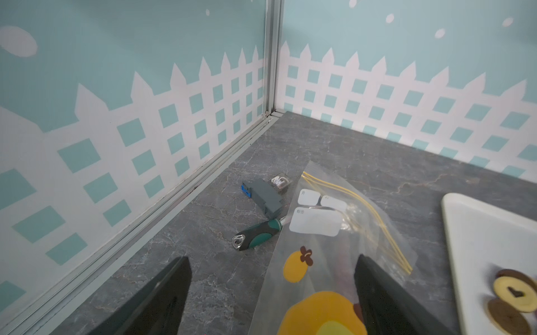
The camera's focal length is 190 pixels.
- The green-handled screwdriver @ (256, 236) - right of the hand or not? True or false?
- False.
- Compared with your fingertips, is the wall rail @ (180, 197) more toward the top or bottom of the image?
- Top.
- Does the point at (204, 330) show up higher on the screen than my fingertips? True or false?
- False.
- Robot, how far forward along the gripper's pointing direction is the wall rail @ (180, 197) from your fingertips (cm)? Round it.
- 18 cm.
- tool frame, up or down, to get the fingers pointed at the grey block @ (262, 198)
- Down.
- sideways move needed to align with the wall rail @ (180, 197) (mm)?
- Left by 145 mm.
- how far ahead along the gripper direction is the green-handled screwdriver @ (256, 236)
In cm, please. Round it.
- 10 cm.
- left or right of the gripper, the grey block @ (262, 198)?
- Left.
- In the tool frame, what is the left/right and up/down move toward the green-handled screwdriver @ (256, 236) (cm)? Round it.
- Left by 2 cm, then down by 9 cm.
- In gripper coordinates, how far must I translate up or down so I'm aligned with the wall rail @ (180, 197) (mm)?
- Down by 95 mm.
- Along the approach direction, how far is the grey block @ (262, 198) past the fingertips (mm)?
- 154 mm.
